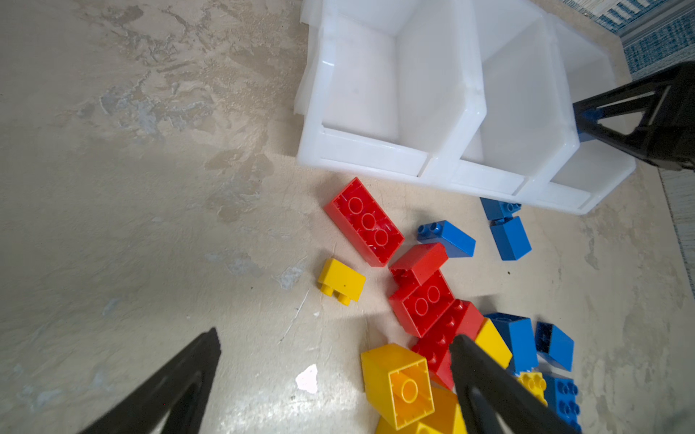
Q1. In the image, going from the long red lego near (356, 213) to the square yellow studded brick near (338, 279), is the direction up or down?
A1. down

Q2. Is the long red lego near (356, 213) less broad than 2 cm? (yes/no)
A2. no

